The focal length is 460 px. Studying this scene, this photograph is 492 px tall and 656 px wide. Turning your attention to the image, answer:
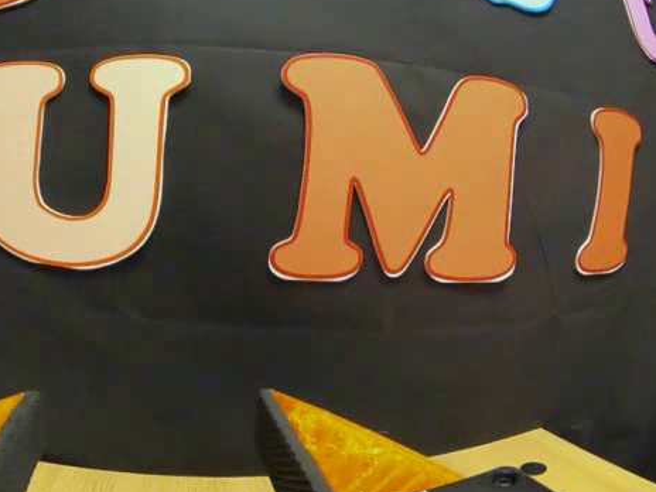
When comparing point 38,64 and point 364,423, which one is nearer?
point 38,64

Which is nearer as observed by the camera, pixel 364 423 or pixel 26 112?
pixel 26 112

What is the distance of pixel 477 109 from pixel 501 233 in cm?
18.3

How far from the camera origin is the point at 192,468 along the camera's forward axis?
1.992ft

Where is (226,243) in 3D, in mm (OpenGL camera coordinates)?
(-125, 3, -553)

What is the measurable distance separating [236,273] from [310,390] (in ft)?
0.714

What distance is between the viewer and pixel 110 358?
544 mm

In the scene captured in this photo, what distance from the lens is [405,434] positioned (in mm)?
672

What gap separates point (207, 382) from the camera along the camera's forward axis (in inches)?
22.66

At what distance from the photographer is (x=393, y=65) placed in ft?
1.821

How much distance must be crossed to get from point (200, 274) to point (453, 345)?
373 millimetres

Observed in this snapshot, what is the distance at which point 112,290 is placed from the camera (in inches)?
21.03

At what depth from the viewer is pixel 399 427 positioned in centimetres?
66.2

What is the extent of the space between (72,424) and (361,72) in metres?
0.689

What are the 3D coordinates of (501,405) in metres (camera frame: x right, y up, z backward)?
(0.321, -0.300, -0.697)

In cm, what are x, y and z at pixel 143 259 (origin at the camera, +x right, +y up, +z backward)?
(-23.2, -2.2, -53.8)

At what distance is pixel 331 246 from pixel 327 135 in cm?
15.6

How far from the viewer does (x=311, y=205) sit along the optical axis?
56.2 cm

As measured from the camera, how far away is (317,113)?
0.546m

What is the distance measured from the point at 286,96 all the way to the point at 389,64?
0.150 m
